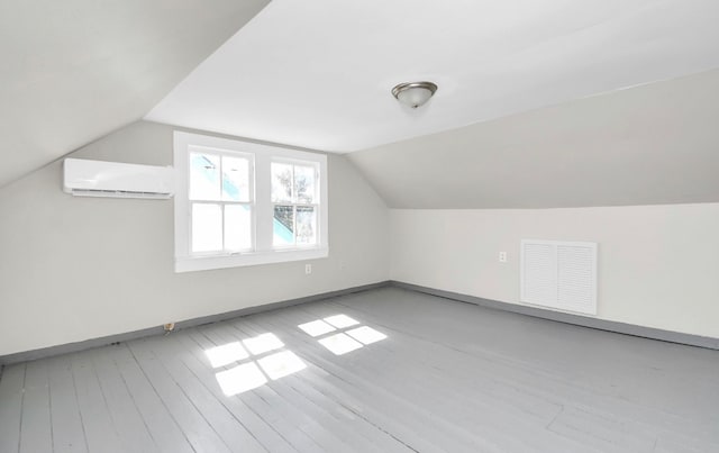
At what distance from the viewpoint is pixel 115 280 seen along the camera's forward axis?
10.3ft

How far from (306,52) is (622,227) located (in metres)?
3.52

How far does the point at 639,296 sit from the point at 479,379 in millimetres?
2122

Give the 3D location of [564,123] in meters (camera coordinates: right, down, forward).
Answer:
(1.76, -0.89, 2.93)

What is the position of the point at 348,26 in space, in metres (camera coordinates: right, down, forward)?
(-0.05, -0.99, 1.68)

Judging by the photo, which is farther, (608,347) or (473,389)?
(608,347)

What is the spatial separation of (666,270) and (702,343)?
681 mm

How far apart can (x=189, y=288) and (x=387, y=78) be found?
290 centimetres

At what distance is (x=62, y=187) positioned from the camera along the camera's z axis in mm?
2898

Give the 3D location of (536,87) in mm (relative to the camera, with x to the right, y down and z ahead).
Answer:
(1277, -1005, 2455)

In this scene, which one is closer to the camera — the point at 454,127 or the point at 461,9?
the point at 461,9

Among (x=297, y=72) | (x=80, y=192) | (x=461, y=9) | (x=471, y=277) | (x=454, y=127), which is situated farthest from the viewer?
(x=471, y=277)

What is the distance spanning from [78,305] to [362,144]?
3346 mm

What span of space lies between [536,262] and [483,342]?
1389 millimetres

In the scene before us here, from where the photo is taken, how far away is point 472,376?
259cm

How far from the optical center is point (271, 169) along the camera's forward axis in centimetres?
427

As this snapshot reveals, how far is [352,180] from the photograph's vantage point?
5227 millimetres

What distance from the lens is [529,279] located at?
162 inches

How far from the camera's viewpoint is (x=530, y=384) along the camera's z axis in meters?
2.45

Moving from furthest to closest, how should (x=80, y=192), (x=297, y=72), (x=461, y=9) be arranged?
(x=80, y=192)
(x=297, y=72)
(x=461, y=9)

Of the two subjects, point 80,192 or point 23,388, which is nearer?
point 23,388

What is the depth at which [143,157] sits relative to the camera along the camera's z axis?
130 inches

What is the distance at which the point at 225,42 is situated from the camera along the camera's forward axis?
67.2 inches
